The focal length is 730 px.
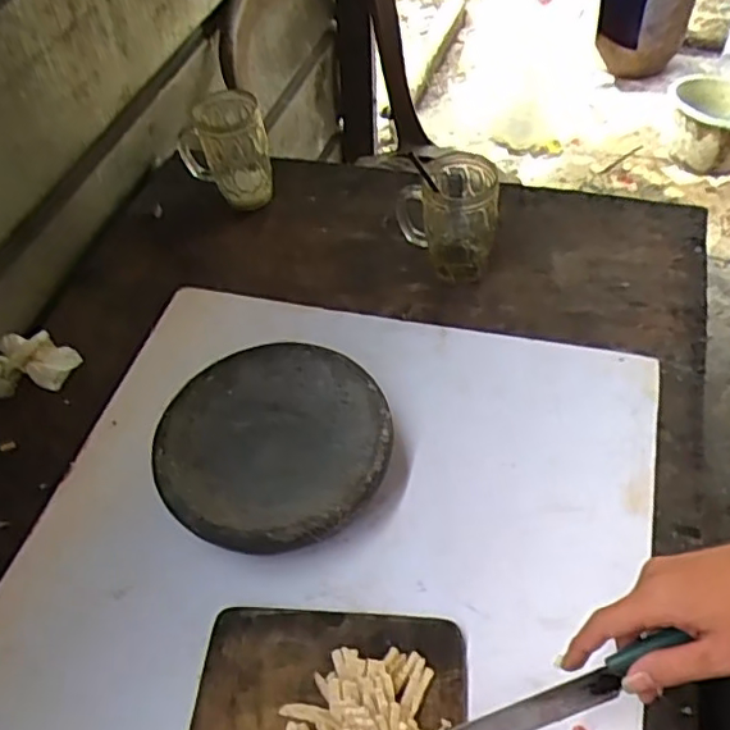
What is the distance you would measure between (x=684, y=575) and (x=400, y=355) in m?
0.362

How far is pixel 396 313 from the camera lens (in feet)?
2.580

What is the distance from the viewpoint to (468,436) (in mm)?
671

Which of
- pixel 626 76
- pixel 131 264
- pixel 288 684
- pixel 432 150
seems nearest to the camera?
pixel 288 684

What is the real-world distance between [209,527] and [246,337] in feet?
0.850

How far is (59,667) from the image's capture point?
0.576 m

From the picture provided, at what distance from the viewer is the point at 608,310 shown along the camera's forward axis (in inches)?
30.05

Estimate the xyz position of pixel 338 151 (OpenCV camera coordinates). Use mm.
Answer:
(-58, -472, 1616)

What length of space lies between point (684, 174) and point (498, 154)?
0.532m

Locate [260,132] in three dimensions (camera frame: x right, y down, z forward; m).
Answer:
(-0.118, -0.262, 0.823)

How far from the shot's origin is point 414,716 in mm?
509

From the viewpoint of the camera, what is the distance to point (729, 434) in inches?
59.32

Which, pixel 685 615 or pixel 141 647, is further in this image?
pixel 141 647

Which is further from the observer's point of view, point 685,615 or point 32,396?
point 32,396

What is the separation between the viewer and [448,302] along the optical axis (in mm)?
781

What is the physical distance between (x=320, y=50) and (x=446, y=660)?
4.051ft

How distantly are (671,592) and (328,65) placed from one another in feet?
4.218

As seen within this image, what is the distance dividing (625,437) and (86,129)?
667 mm

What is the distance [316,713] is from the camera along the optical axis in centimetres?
51.5

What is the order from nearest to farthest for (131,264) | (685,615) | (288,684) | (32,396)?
1. (685,615)
2. (288,684)
3. (32,396)
4. (131,264)

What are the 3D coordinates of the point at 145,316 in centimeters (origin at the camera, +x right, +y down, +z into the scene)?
(-23.9, -5.2, 79.4)

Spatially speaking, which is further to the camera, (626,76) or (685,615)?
(626,76)

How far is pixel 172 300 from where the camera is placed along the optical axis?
793 millimetres
